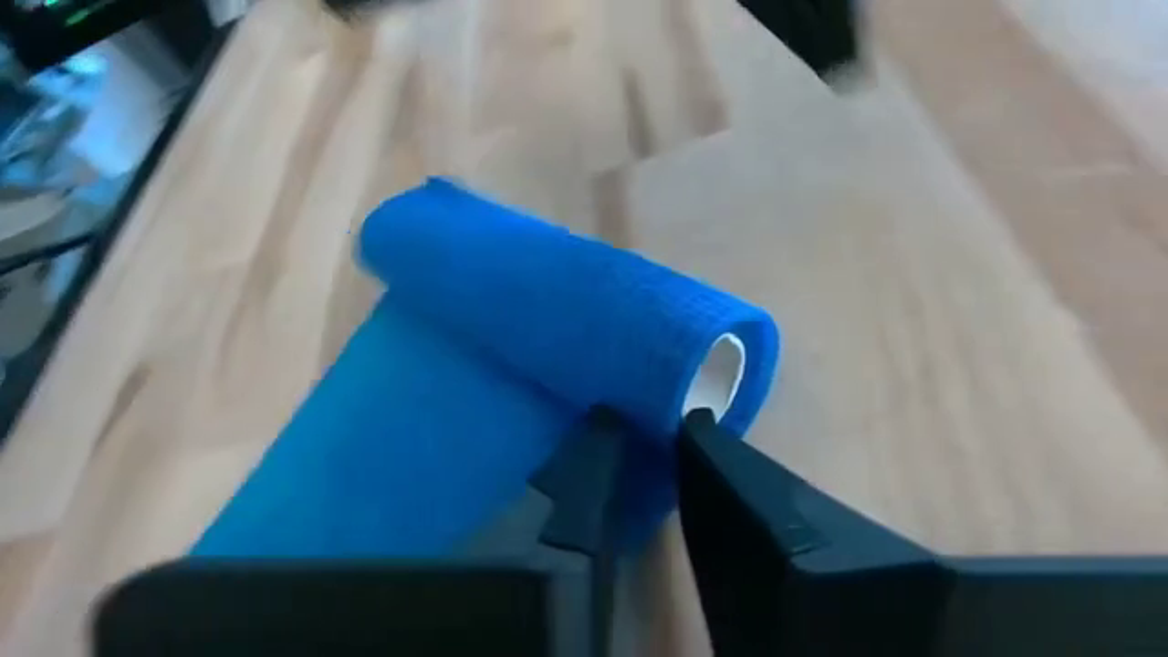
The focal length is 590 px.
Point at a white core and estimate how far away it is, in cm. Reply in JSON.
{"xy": [725, 367], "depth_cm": 10.5}
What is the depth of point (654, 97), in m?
0.19
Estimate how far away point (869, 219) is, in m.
0.13
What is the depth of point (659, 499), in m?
0.10
